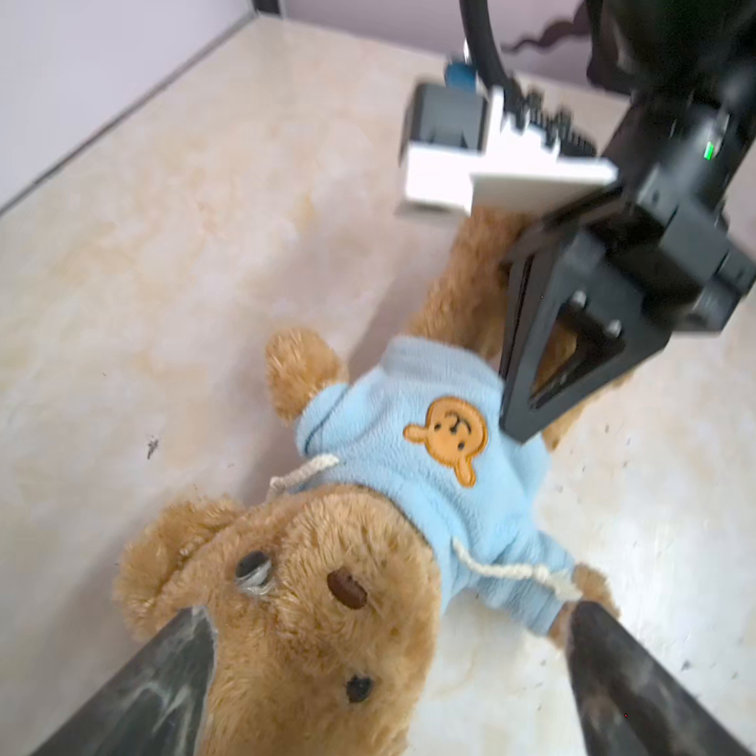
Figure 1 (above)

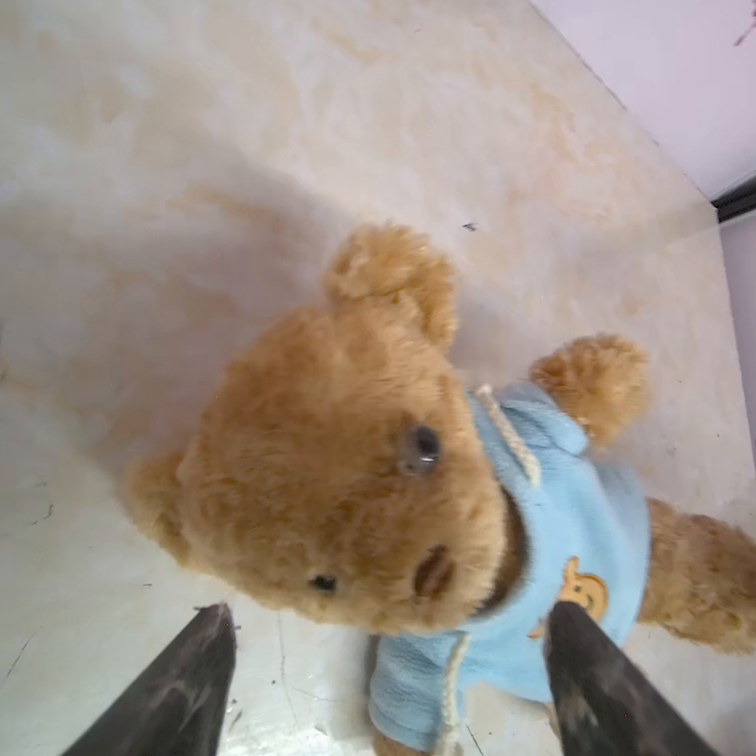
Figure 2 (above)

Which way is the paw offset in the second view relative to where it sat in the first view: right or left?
Right.

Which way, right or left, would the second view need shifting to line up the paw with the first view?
Left.

